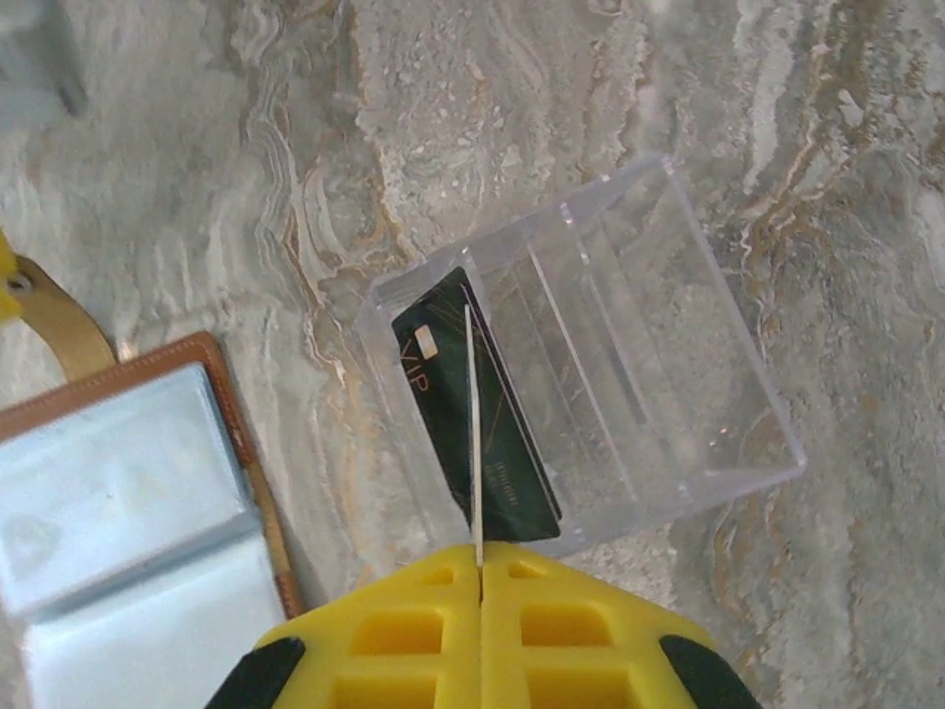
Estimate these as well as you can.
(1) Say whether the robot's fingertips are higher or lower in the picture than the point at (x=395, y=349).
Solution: The robot's fingertips are lower in the picture.
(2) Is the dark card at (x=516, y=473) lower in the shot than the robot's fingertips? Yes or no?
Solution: No.
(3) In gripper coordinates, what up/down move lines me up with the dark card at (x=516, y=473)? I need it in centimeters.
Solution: It's 3.9 cm down.
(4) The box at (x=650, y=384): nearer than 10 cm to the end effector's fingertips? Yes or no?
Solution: no
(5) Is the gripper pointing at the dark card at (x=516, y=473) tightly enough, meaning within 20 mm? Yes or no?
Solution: no
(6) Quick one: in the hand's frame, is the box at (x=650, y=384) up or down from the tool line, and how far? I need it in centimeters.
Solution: Go 3.6 cm down.
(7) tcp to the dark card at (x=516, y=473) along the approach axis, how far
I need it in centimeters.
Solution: The dark card at (x=516, y=473): 7.9 cm.
